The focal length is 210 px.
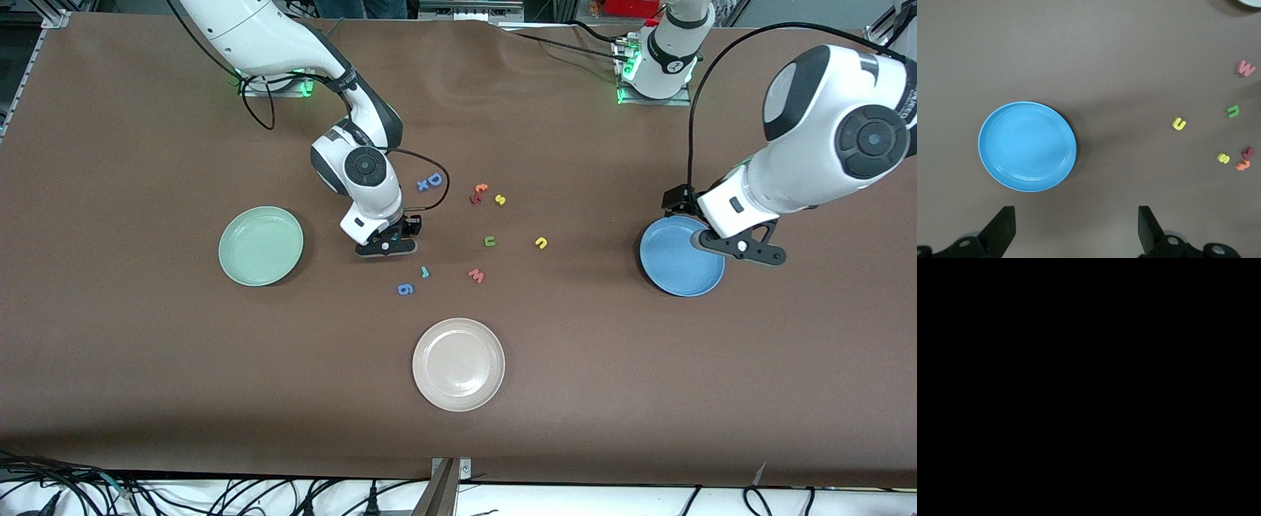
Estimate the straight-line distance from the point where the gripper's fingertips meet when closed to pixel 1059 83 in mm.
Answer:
301

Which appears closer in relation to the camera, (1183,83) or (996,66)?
(996,66)

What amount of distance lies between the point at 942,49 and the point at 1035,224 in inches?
16.59

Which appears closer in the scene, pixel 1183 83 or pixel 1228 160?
pixel 1183 83

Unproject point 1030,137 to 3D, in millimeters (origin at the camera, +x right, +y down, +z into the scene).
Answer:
(-128, 12, 440)

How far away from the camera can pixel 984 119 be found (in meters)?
0.43

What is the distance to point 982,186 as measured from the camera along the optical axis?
469mm

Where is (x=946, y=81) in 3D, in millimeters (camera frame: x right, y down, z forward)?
(-280, -97, 401)

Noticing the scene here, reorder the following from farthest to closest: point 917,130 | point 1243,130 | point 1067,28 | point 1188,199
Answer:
point 1188,199 → point 1243,130 → point 917,130 → point 1067,28

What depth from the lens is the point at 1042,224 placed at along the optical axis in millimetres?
508

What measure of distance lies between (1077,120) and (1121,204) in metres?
0.23

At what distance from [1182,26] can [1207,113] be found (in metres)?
0.19

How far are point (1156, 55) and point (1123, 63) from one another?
6.6 cm

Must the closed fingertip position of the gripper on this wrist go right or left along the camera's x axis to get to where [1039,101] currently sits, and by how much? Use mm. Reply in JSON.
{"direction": "left", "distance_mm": 93}

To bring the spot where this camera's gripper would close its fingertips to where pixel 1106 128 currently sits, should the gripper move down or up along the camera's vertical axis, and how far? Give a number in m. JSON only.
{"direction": "up", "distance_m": 0.069}

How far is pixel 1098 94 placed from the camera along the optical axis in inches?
16.80

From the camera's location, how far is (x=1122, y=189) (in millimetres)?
494

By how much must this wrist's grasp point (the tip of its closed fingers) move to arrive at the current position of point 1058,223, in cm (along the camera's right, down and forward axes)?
(-7.0, 16.4, 34.6)

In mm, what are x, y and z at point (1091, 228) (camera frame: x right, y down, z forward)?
(3, 243, 521)

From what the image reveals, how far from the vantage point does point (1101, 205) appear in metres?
0.50

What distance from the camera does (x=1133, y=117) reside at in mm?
445

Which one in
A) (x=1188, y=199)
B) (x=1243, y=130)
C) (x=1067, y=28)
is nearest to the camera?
(x=1067, y=28)

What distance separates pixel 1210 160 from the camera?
1.599 feet

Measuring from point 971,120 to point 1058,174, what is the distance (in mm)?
211

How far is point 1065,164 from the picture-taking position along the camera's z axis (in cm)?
45.4

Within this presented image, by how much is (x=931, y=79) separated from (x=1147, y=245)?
468 mm

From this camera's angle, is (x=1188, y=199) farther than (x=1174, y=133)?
Yes
